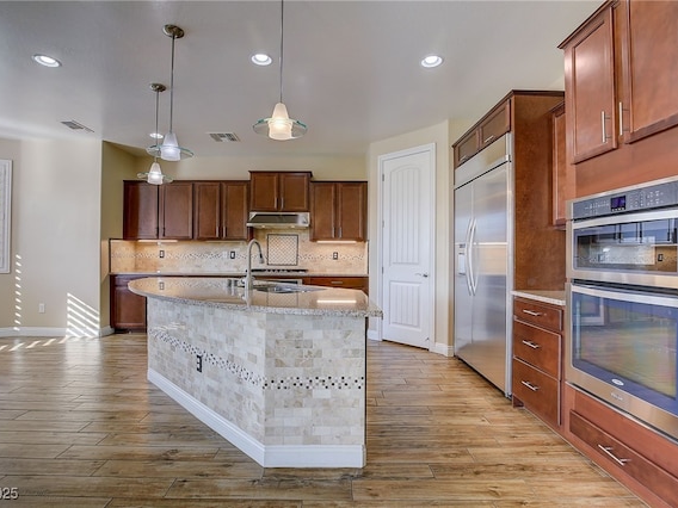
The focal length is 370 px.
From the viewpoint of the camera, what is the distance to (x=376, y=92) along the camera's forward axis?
355cm

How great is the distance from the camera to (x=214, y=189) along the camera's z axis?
5548mm

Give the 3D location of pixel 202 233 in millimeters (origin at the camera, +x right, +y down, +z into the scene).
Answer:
(-2049, -314, 5560)

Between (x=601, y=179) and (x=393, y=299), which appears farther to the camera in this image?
(x=393, y=299)

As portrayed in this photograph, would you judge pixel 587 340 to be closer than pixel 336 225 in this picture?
Yes

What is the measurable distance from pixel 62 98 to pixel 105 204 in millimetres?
1739

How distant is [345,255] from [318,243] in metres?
0.46

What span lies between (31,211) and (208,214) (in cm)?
228

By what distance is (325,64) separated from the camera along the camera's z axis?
119 inches

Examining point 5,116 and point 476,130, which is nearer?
point 476,130

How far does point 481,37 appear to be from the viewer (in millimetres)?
2657

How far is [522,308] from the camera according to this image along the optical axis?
2.68m

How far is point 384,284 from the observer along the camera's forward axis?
488 cm

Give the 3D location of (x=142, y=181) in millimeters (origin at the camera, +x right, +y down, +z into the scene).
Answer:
(-2942, -1082, 5545)

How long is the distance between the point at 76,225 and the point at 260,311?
14.9 feet

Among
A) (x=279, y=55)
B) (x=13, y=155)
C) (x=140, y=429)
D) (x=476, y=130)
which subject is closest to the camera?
(x=140, y=429)

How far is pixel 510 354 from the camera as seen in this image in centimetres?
284

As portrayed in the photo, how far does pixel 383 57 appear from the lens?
2.92 metres

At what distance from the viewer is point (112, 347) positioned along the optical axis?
14.5ft

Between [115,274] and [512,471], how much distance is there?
5.27 m

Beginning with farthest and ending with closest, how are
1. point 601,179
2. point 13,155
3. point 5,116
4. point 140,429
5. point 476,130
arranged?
1. point 13,155
2. point 5,116
3. point 476,130
4. point 140,429
5. point 601,179

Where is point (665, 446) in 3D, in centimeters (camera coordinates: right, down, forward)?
(132, 78, 153)

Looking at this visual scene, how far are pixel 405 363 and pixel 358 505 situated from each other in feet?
7.47
